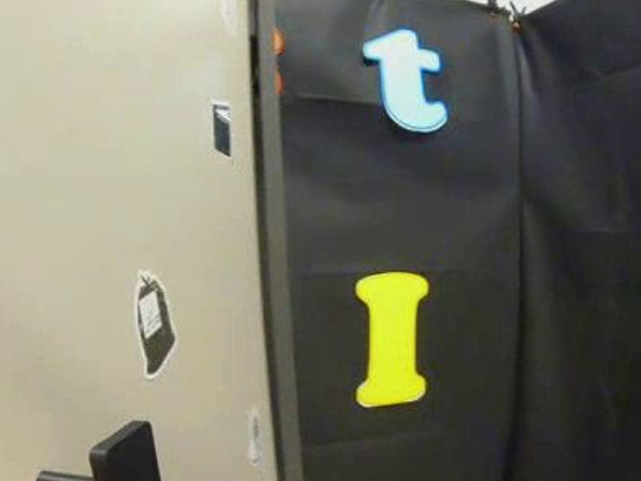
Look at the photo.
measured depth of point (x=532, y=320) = 1163 millimetres.
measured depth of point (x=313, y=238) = 1074 millimetres.
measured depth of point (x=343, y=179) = 1099 millimetres.
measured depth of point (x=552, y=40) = 1137 millimetres.
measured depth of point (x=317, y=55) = 1099 millimetres.
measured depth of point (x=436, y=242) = 1147 millimetres.
